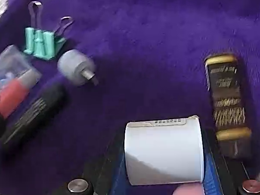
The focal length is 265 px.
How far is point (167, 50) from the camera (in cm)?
20.9
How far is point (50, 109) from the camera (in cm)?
19.1
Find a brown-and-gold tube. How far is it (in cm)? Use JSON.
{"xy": [227, 102], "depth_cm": 16.4}
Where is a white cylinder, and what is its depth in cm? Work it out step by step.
Location: (163, 152)
Opposite edges: (124, 153), (203, 149)
Size in pixels = √((203 − 124)² + (153 − 149)²) = 79 px
Real size ≈ 3.1 cm
Distance = focal length × real size / size in pixels = 265 × 3.1 / 79 = 10.4 cm
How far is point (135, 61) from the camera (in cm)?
20.9
